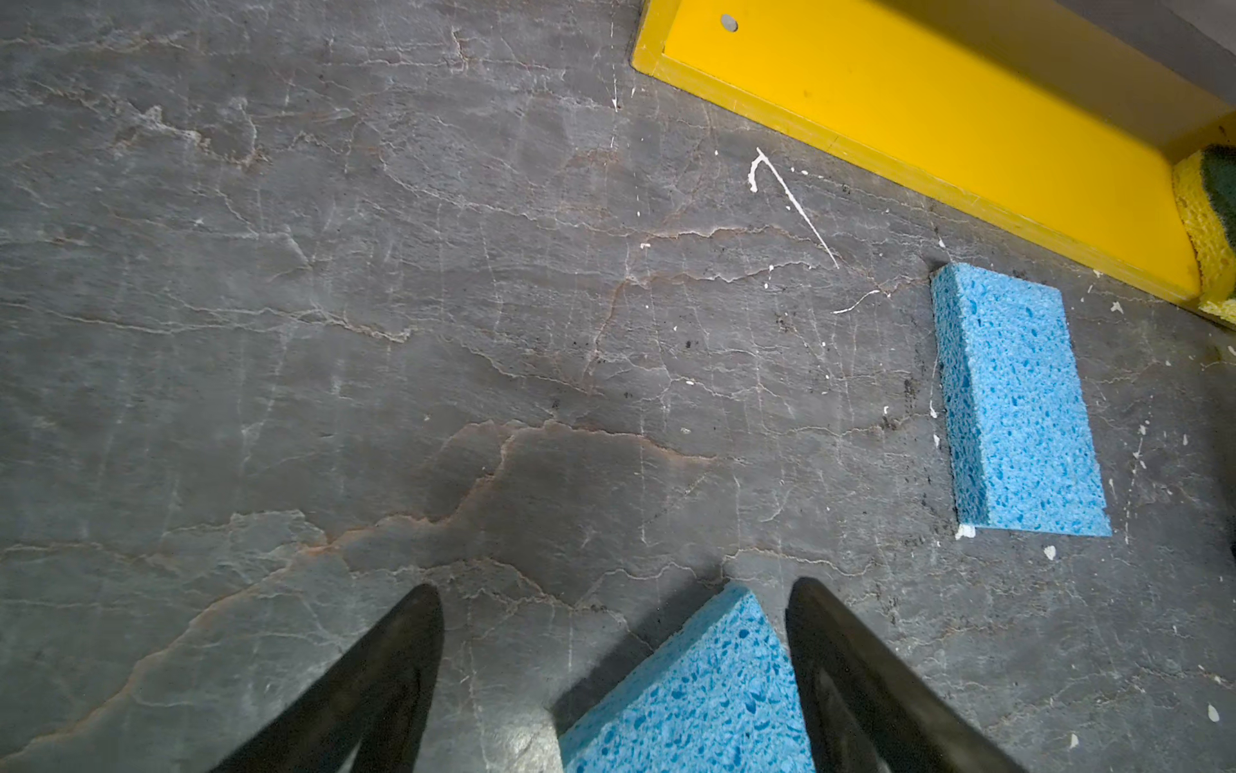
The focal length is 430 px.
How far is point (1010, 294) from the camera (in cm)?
22.5
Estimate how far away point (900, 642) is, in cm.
17.6
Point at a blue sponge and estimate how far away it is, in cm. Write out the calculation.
Location: (1027, 481)
Edges: (999, 274), (1036, 531)
Span in pixels = √((1036 − 999)² + (531 − 274)²) = 260 px
Actual span ≈ 11.9 cm
Depth = focal length × actual span ÷ span in pixels = 430 × 11.9 ÷ 260 = 19.7 cm
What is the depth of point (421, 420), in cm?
14.9
